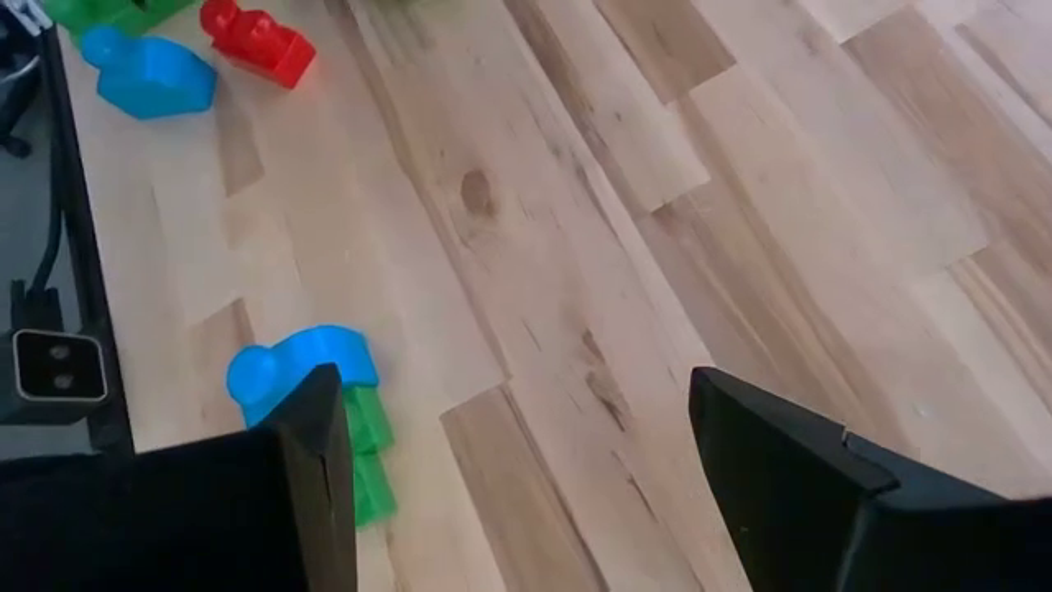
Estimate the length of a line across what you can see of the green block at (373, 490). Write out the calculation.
Actual size ≈ 3.0 cm
Edge pixels: (371, 455), (376, 520)
Apparent size = √((376 − 371)² + (520 − 455)²) = 65 px
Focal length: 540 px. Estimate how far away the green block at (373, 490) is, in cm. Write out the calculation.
Depth = focal length × actual size / apparent size = 540 × 3.0 / 65 = 24.9 cm
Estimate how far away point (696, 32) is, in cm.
28.6
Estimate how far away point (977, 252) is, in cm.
22.8
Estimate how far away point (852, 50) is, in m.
0.262
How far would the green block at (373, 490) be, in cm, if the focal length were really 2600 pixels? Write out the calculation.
Depth = focal length × actual size / apparent size = 2600 × 3.0 / 65 = 120.0 cm
